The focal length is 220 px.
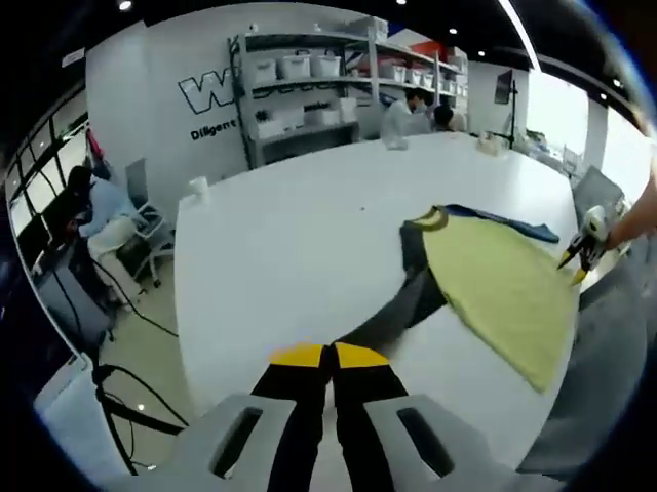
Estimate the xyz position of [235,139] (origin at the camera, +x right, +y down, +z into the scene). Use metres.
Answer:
(-1.109, -1.211, 2.106)

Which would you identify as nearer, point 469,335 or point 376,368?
point 376,368

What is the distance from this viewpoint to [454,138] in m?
1.383

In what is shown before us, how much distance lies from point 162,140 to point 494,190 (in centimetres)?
268.8

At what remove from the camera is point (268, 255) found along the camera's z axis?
432 millimetres

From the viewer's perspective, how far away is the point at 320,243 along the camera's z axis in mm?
450

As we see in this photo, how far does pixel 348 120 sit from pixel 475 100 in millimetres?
3778

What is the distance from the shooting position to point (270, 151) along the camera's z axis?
7.696ft

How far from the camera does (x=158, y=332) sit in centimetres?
105.8

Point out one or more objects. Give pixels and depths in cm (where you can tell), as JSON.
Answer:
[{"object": "white table", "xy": [277, 236], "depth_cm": 48.1}, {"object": "dark sleeve", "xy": [395, 313]}, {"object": "yellow garment", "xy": [498, 287], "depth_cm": 31.3}]

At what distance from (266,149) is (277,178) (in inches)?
73.12

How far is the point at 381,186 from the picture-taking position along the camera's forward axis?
656mm

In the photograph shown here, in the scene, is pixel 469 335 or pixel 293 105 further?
pixel 293 105

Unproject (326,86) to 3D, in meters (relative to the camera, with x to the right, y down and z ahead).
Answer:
(-0.077, -2.144, 2.366)

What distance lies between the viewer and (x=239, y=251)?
1.469 ft

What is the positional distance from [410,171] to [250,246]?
2.056 ft

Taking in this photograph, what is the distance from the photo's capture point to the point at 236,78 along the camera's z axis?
1672mm
